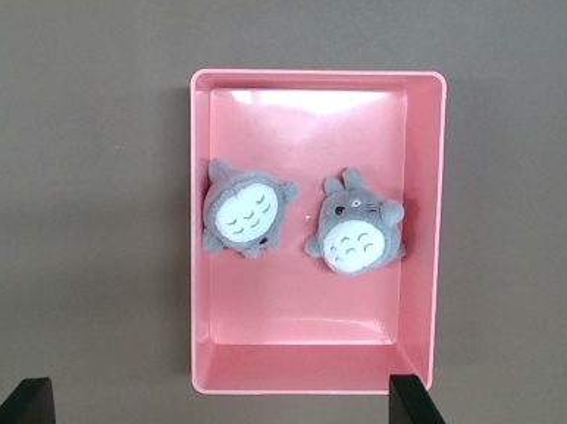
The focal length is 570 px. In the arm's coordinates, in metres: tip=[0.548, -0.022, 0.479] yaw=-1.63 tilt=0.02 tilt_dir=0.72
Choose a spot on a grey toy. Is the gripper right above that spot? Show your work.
Grey toy: at (359, 239)
Spot straight below the gripper: (251, 198)
Error right in the image ≈ 0.110 m
Error up in the image ≈ -0.044 m
Image right, in the arm's axes = (cos(yaw), sin(yaw)) = (cos(-1.63), sin(-1.63)) = (-0.059, -0.998)
Image up, in the arm's axes = (-sin(yaw), cos(yaw)) = (0.998, -0.059)
Move = error right × image right + error up × image up = 0.110 × (-0.059, -0.998) + (-0.044) × (0.998, -0.059) = (-0.050, -0.107) m
Goal = tip + move = (0.548, -0.022) + (-0.050, -0.107) = (0.498, -0.129) m
Length of the move = √((-0.050)² + (-0.107)²) = 0.118 m
Lined up (within 0.02 m)? 0.118 ≥ 0.02, so no
